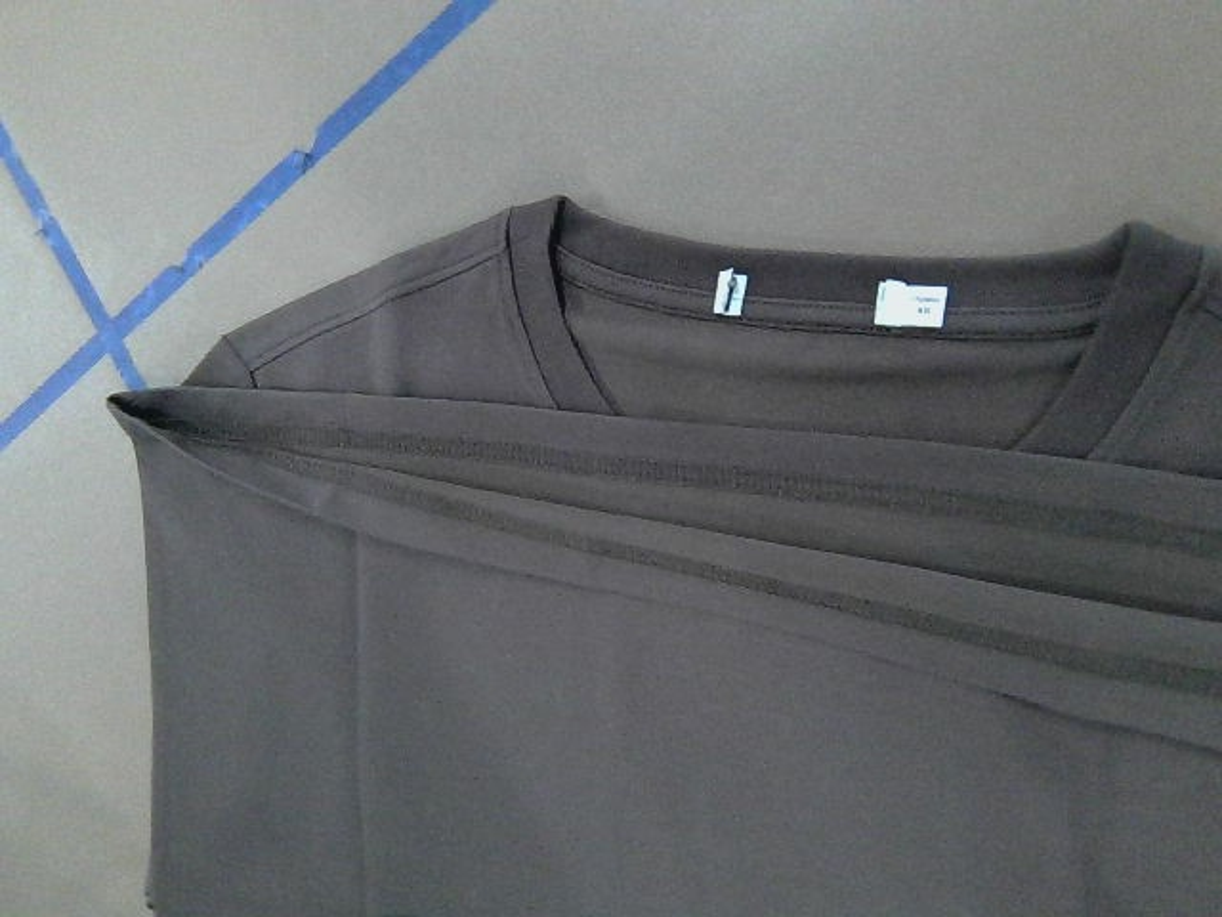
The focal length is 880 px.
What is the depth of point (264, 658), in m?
0.368
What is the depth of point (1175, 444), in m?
0.243
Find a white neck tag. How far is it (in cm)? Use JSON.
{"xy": [919, 306], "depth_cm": 25.9}
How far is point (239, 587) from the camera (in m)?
0.367
